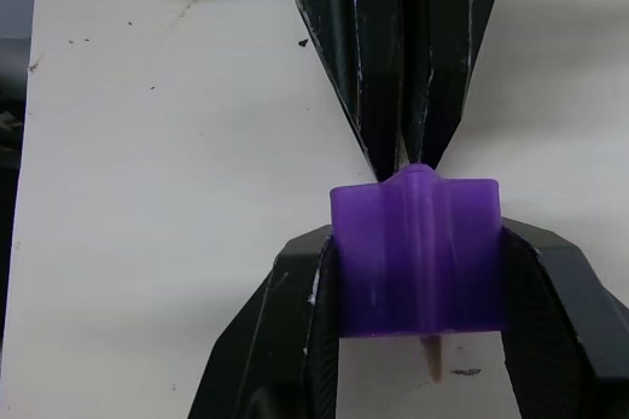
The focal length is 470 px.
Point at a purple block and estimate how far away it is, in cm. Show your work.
Location: (415, 234)
Endpoints: (413, 166), (422, 333)
Size in pixels = sqrt((422 - 413)^2 + (333 - 166)^2) = 167 px
Physical size: about 2.9 cm
Depth = focal length * physical size / size in pixels = 470 * 2.9 / 167 = 8.2 cm
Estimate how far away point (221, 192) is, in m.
0.111
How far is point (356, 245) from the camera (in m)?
0.087
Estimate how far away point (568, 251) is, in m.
0.074
